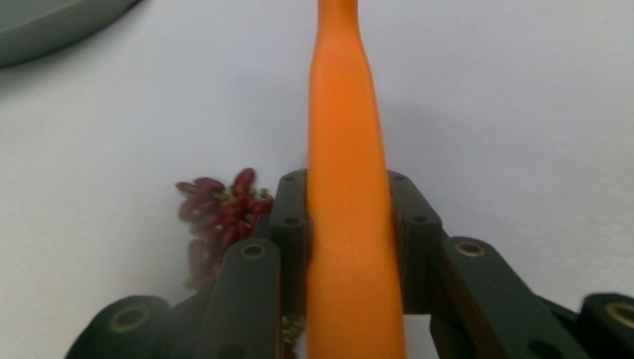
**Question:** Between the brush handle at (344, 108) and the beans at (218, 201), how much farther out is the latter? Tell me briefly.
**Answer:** 71 millimeters behind.

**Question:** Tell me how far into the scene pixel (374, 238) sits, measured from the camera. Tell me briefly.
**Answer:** Approximately 78 millimeters.

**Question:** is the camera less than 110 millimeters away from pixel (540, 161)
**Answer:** no

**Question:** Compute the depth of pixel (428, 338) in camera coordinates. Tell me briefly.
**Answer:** It's 120 millimeters away.

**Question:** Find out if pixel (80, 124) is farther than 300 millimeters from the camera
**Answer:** no

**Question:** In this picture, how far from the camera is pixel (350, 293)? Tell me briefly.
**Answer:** I'd estimate 72 millimeters.

